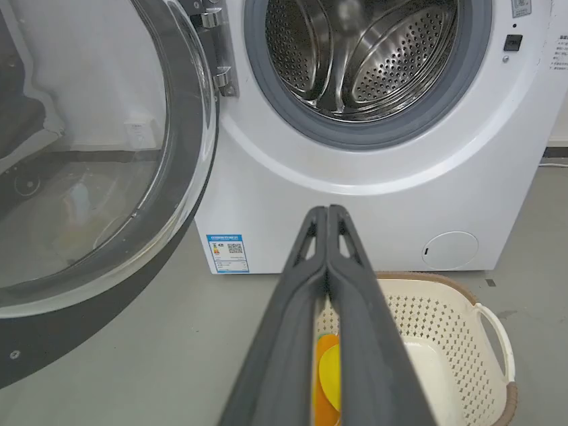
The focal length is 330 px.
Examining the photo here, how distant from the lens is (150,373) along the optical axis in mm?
604

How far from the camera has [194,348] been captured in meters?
0.627

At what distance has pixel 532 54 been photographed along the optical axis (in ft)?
1.290

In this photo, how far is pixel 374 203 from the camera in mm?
566

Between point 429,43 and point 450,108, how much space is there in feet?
1.132

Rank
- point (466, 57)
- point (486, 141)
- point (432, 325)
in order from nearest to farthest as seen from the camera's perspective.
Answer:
point (466, 57) → point (486, 141) → point (432, 325)

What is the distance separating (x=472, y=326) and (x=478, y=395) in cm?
9.1

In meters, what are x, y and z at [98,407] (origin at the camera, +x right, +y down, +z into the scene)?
(-0.292, 0.308, 0.572)

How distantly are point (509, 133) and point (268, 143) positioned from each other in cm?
38.0

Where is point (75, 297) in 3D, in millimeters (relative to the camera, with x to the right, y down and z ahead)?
(-155, 63, 272)

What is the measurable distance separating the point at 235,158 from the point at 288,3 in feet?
1.342

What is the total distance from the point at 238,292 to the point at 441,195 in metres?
0.448

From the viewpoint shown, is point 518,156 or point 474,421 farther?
point 518,156

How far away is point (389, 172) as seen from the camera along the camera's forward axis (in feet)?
1.778

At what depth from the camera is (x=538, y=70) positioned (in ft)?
1.295

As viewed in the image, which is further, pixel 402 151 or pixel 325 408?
pixel 402 151

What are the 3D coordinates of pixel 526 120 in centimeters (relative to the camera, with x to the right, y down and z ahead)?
(36.4, -14.0, 43.7)

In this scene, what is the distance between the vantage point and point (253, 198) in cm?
58.9

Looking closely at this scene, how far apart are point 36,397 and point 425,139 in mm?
766

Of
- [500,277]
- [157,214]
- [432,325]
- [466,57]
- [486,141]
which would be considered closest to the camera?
[157,214]

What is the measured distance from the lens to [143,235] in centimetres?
33.6

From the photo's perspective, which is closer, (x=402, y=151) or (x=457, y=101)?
(x=457, y=101)

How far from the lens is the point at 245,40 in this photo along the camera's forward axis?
44.8cm
